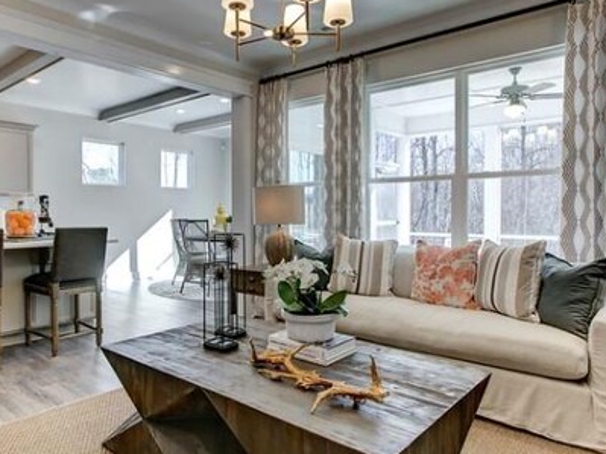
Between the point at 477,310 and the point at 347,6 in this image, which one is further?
the point at 477,310

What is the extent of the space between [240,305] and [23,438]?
107 inches

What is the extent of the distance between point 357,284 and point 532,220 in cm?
137

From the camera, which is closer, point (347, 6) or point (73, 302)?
point (347, 6)

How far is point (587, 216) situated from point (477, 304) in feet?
3.04

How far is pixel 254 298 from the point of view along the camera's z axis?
16.0 ft

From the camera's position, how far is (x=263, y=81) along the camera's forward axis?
502cm

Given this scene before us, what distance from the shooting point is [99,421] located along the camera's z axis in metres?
2.65

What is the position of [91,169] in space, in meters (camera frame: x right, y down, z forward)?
(-3.39, -0.92, 7.36)

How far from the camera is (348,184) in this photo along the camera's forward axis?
4.41m

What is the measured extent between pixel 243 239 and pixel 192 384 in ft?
9.65

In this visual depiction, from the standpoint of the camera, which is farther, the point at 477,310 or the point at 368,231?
the point at 368,231

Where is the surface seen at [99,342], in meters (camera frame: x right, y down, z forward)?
(-1.78, 1.00, 4.09)

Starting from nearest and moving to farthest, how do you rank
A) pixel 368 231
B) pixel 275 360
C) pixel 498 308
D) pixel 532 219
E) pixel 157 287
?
pixel 275 360 < pixel 498 308 < pixel 532 219 < pixel 368 231 < pixel 157 287

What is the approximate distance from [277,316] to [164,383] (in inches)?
75.4

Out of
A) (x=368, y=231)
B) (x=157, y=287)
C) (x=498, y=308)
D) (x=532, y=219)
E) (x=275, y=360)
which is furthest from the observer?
(x=157, y=287)

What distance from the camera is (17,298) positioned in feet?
12.9

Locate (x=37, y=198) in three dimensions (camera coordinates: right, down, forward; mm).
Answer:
(-3821, -413, 6551)

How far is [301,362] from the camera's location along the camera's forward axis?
2100mm

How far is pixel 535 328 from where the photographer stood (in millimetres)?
2742

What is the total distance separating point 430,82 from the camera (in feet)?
13.6

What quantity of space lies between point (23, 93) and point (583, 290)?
21.6ft

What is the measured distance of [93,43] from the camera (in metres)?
3.58
